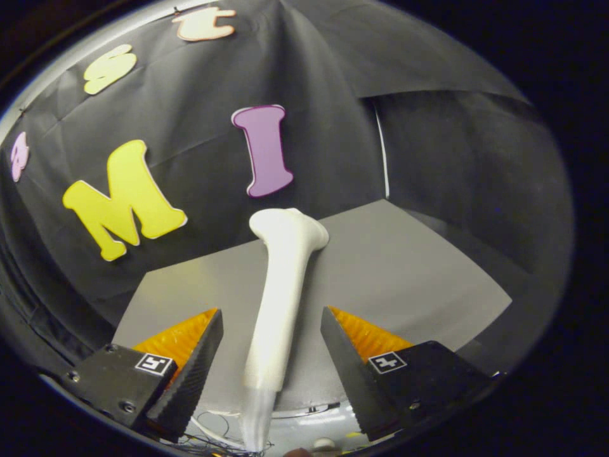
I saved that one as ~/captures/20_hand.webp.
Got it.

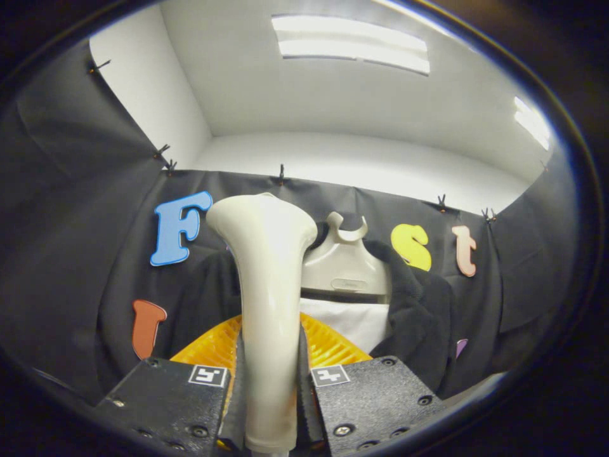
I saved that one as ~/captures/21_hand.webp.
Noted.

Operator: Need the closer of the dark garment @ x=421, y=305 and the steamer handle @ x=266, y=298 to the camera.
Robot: The steamer handle
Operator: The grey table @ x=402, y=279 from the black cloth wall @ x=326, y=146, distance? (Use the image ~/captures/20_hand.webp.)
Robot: Approx. 0.469 m
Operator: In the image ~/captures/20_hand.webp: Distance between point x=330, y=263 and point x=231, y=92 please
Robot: Approx. 0.517 m
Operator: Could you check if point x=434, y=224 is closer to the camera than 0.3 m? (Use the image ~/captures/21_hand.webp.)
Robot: No
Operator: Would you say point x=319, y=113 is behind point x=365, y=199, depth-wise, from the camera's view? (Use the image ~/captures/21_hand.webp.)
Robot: Yes
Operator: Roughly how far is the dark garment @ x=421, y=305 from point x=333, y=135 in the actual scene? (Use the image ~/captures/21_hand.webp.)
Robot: Approx. 1.767 m
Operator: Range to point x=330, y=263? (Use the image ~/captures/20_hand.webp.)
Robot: Approx. 0.246 m
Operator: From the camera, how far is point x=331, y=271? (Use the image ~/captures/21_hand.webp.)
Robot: Approx. 0.240 m
